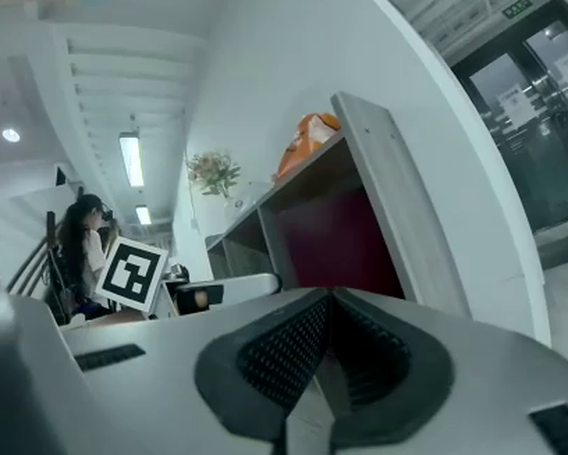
Would the spot at pixel (396,106) be farther from the viewpoint than the spot at pixel (195,290)? True or false?
True

Now find how far the spot at pixel (266,114) is from the spot at pixel (503,134). Measure in cm. Tell me briefly.
~280.1 cm

I need to know which is nearer the camera, the spot at pixel (350,48) or the spot at pixel (486,185). Tell me briefly.
Looks like the spot at pixel (486,185).

I want to know how far the spot at pixel (201,274) is from the camera. Measure in cm. Tell me briefly.
About 208.7 cm.

Could you estimate how far the spot at pixel (503,134) is from the camera? Measure in cm. Tell me briefly.
I'd say 144.4 cm.

Let me know the depth of the spot at pixel (266,114). Measure in cm. Tell me briefly.
59.2 cm from the camera.

What is the true 3D distance from the spot at pixel (486,185) to the spot at pixel (201,274)? Measure in cm. Tell me briefly.
Approximately 223.6 cm.

